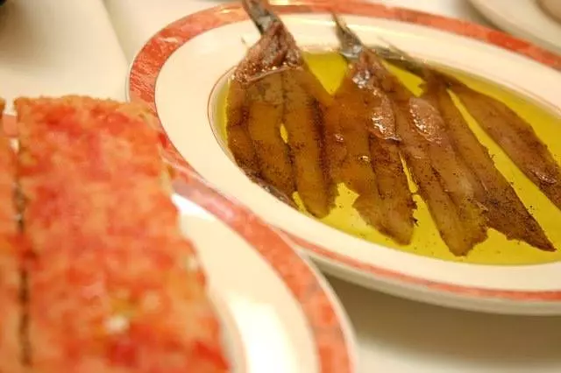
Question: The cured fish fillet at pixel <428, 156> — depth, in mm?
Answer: 453 mm.

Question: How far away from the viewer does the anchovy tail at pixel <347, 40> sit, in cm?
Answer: 51.0 cm.

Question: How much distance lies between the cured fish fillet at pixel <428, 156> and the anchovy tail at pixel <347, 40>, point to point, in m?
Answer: 0.081 m.

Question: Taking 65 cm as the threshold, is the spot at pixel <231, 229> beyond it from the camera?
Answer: No.

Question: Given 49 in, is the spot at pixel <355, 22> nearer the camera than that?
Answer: Yes.

